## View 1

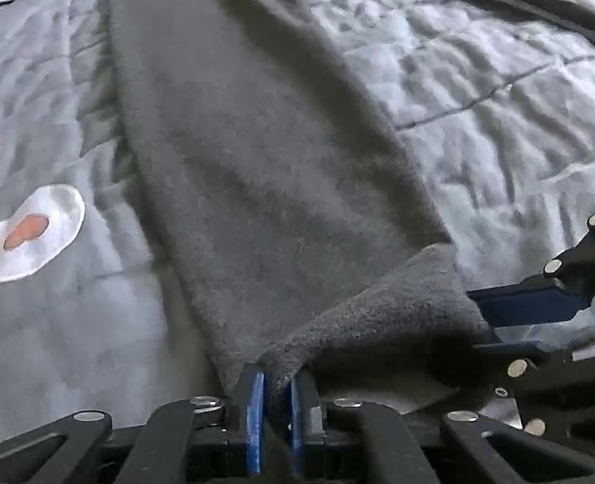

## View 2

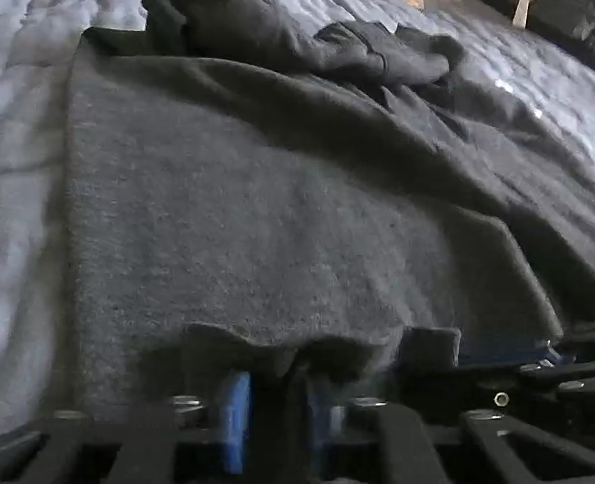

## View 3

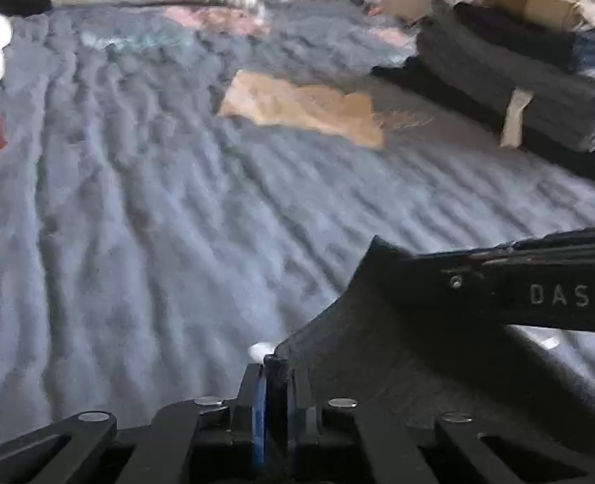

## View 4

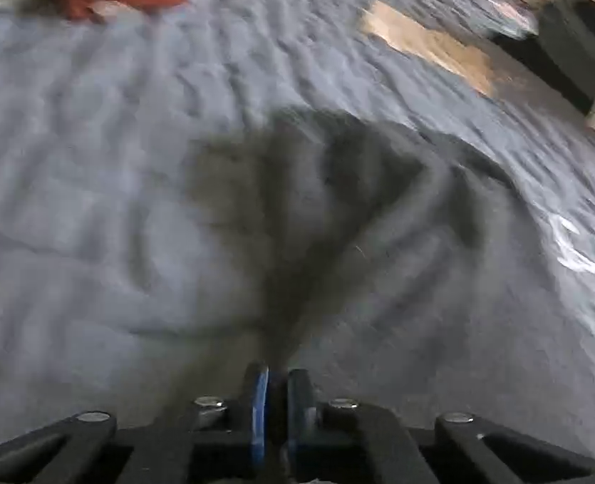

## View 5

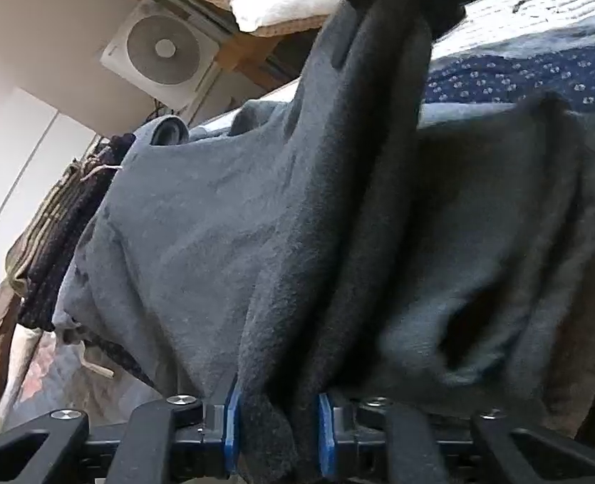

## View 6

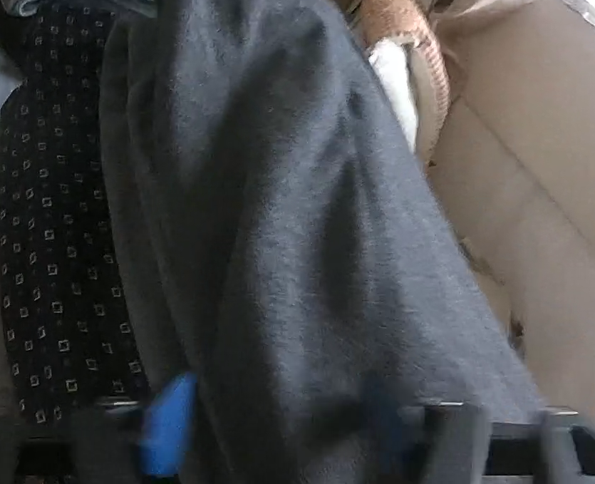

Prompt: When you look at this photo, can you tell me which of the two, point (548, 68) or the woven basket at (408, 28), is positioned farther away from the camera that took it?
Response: Point (548, 68).

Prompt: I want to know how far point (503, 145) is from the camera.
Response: 116.7 cm.

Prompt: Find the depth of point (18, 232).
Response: 21.4 cm.

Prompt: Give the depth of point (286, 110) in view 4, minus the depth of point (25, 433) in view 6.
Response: 26.3 cm.

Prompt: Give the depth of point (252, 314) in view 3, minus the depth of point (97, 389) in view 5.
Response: -41.9 cm.

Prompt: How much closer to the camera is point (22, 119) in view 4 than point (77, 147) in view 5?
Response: 130.5 cm.

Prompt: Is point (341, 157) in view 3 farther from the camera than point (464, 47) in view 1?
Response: Yes.

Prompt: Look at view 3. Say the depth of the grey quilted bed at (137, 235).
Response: 30.8 cm.

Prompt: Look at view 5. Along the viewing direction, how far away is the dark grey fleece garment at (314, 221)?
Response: 13.4 cm.

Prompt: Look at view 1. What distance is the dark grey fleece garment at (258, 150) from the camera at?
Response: 28.3 cm.

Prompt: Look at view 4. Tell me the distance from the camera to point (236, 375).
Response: 18.9 cm.

